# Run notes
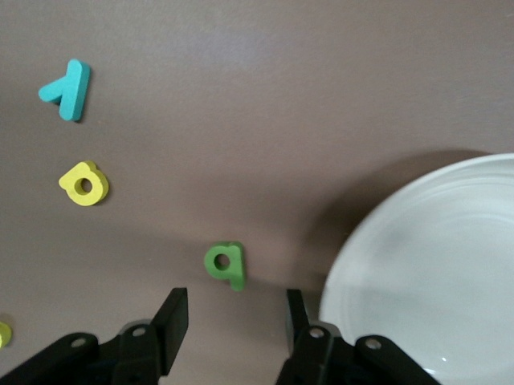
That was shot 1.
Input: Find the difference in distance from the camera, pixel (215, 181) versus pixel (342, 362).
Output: 90 millimetres.
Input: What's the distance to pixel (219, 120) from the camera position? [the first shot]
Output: 187 millimetres.
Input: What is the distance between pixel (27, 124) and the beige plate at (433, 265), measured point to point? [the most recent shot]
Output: 271 millimetres.
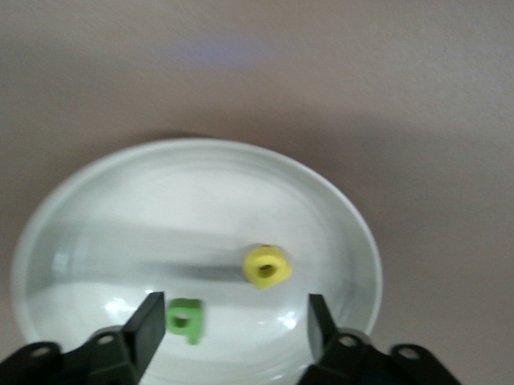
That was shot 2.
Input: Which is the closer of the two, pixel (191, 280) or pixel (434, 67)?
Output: Pixel (434, 67).
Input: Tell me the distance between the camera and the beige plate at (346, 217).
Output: 166 millimetres.
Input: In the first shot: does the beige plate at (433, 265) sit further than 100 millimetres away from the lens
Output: Yes.
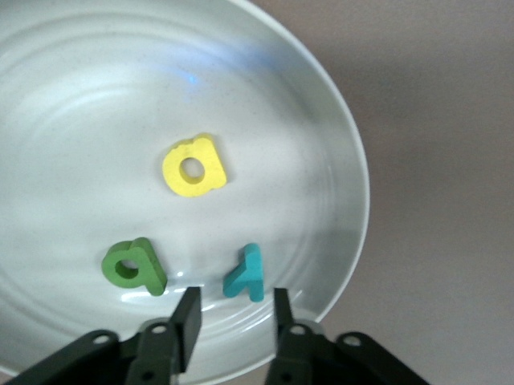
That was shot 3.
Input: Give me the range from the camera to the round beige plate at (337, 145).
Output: 131 millimetres.
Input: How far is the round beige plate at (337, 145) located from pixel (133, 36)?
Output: 90 millimetres.
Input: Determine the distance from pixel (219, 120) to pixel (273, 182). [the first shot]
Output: 50 millimetres.
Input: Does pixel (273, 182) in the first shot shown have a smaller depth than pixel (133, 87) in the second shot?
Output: No.
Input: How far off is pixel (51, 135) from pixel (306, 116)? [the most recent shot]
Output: 107 millimetres.
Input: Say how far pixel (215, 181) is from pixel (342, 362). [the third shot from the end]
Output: 125 millimetres.
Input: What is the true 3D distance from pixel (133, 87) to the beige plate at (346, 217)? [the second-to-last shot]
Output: 127 millimetres.
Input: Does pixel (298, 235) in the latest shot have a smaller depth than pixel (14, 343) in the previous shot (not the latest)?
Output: Yes.
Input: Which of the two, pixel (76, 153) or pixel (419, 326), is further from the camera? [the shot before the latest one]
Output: Pixel (419, 326).
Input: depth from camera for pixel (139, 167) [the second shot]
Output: 152 millimetres.
